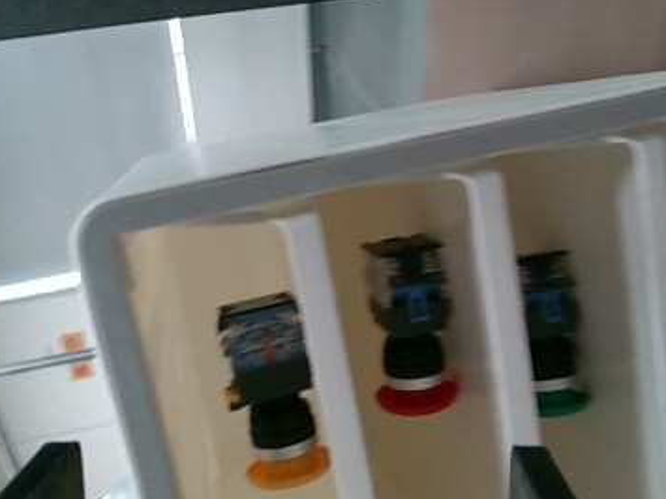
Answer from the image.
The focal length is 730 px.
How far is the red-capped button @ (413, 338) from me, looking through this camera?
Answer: ~0.330 m
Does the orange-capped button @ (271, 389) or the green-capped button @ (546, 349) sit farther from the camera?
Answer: The green-capped button
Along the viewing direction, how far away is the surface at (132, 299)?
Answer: ~0.233 m
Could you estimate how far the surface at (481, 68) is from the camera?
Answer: ~0.601 m
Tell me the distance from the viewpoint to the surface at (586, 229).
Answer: ~0.324 m
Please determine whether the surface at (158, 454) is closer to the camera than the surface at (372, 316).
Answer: Yes
